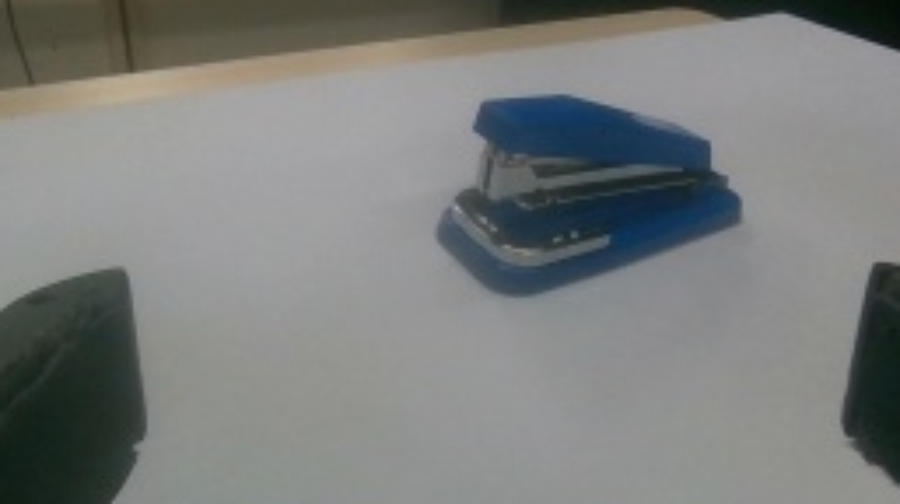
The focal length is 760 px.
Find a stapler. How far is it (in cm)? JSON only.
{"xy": [600, 187], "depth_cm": 30.2}
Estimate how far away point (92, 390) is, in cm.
7.6
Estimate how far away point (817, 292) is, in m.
0.295
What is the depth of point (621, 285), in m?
0.291
